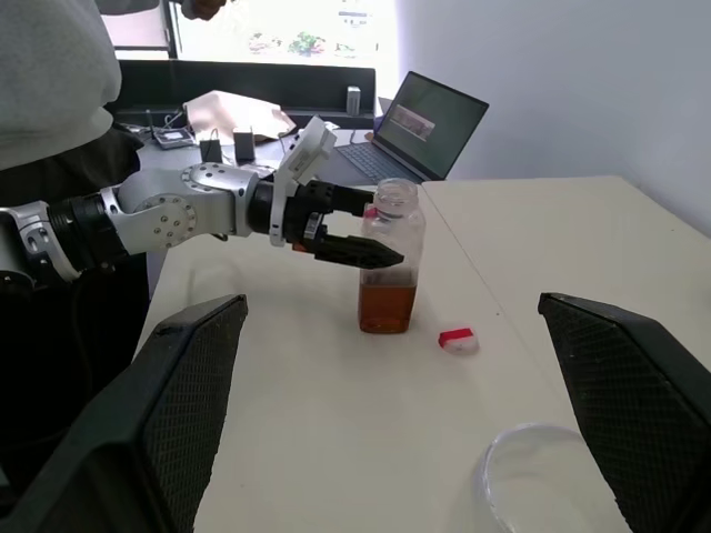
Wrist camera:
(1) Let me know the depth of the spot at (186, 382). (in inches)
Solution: 2.7
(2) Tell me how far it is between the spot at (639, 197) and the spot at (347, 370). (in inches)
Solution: 26.6
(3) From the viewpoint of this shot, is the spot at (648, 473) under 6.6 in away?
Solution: yep
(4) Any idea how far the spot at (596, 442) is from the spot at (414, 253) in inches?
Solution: 13.1
